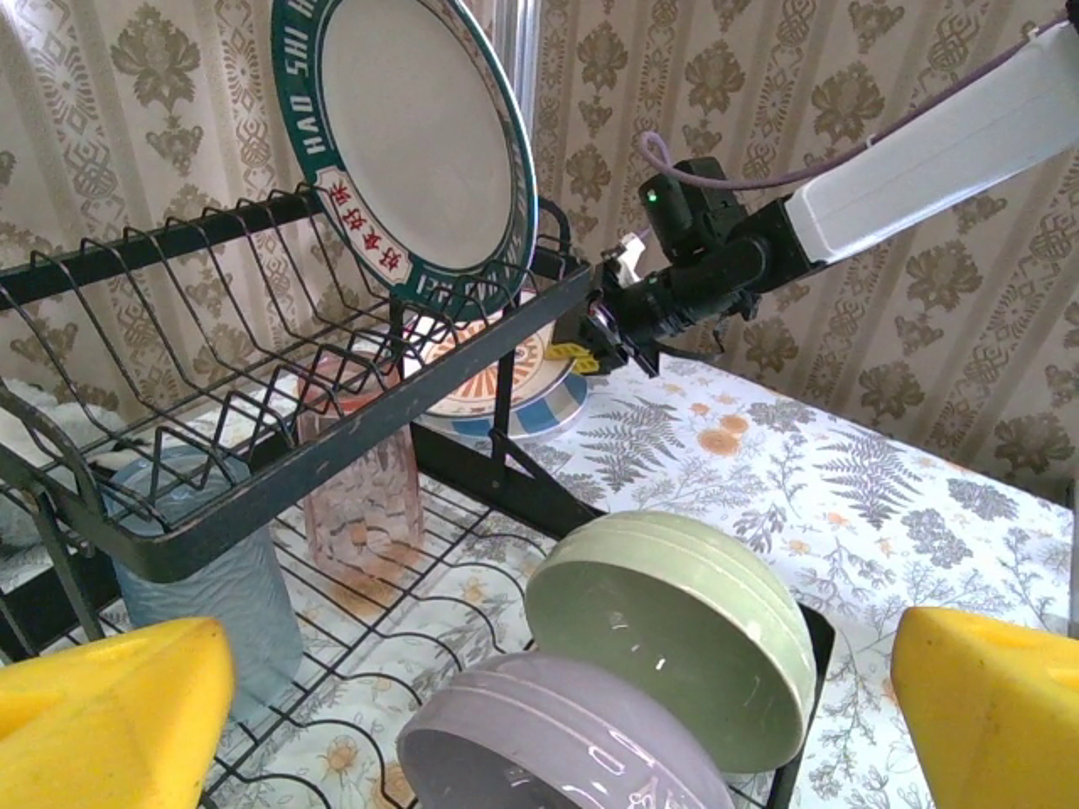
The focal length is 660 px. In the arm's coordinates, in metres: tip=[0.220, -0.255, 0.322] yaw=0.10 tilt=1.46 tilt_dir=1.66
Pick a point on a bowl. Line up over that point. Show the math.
Bowl: at (530, 728)
Spot straight below the gripper: below the picture
Offset right in the picture ≈ 0.002 m
Offset up in the picture ≈ 0.071 m
Picture right, in the arm's axes = (cos(yaw), sin(yaw)) = (cos(0.10), sin(0.10)) = (0.995, 0.100)
Picture up, in the arm's axes = (-sin(yaw), cos(yaw)) = (-0.100, 0.995)
Move = offset right × picture right + offset up × picture up = 0.002 × (0.995, 0.100) + 0.071 × (-0.100, 0.995) = (-0.005, 0.071) m
Target = tip + move = (0.220, -0.255) + (-0.005, 0.071) = (0.215, -0.184) m
Length of the move = √((-0.005)² + 0.071²) = 0.071 m
Lined up before the move (within 0.02 m)? 0.071 ≥ 0.02, so no
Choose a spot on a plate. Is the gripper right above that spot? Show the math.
Plate: at (398, 108)
Spot straight below the gripper: below the picture
Offset right in the picture ≈ -0.082 m
Offset up in the picture ≈ 0.323 m
Picture right, in the arm's axes = (cos(yaw), sin(yaw)) = (cos(0.10), sin(0.10)) = (0.995, 0.100)
Picture up, in the arm's axes = (-sin(yaw), cos(yaw)) = (-0.100, 0.995)
Move = offset right × picture right + offset up × picture up = -0.082 × (0.995, 0.100) + 0.323 × (-0.100, 0.995) = (-0.114, 0.313) m
Target = tip + move = (0.220, -0.255) + (-0.114, 0.313) = (0.106, 0.058) m
Length of the move = √((-0.114)² + 0.313²) = 0.333 m
Lined up (within 0.02 m)? 0.333 ≥ 0.02, so no
